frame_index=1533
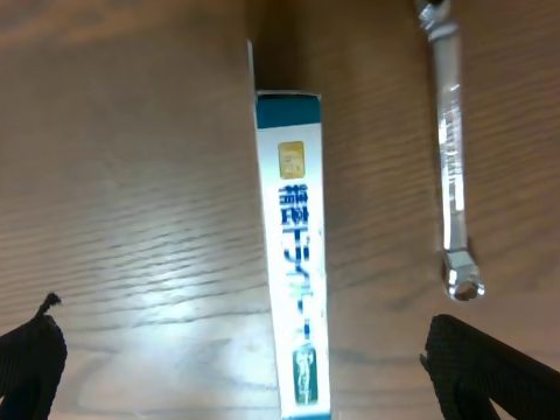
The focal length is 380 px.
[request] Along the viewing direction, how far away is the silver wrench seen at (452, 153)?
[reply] 19.6 cm
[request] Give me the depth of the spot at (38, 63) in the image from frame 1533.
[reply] 17.6 cm
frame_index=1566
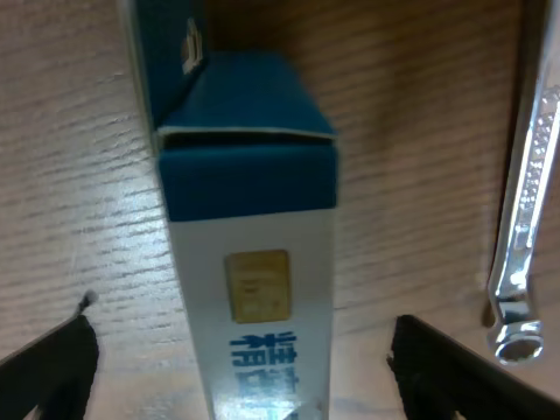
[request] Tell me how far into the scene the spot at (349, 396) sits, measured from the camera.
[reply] 18.2 cm
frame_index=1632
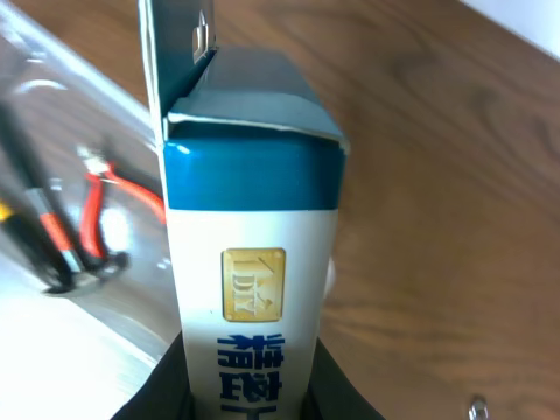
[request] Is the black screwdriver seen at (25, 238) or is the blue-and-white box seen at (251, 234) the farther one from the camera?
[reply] The black screwdriver
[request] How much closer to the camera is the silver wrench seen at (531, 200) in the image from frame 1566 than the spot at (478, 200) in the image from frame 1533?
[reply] 8.4 cm
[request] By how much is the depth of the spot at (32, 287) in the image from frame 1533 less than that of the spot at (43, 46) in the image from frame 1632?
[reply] 10.3 cm
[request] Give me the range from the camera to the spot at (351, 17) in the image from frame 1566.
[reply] 10.4 cm
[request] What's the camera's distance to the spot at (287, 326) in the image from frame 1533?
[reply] 14.1 cm
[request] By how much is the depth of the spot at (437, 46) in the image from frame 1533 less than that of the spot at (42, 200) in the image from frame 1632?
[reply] 13.6 cm
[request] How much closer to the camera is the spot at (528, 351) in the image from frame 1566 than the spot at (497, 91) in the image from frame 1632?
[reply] 26.1 cm
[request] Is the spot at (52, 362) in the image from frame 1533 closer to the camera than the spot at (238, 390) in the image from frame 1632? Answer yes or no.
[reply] No
